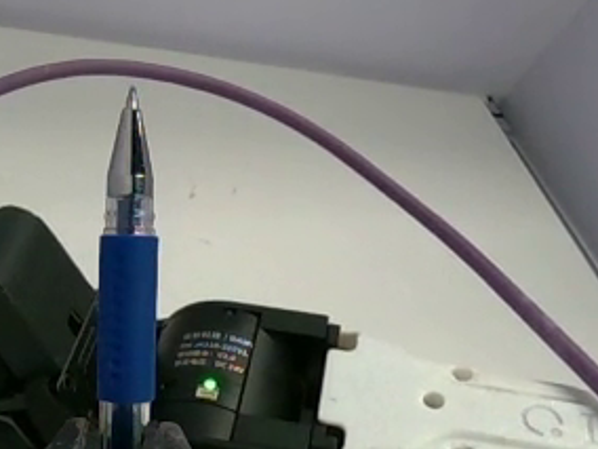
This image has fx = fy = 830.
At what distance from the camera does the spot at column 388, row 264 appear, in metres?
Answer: Approximately 0.761 m.
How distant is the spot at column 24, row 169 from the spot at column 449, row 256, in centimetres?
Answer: Approximately 40.4 cm.
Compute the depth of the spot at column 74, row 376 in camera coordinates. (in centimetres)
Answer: Approximately 26.9 cm.
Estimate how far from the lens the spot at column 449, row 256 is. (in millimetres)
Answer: Approximately 813 mm.
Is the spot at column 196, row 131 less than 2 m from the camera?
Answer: Yes.
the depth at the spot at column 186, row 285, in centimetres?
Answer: Approximately 62.7 cm.
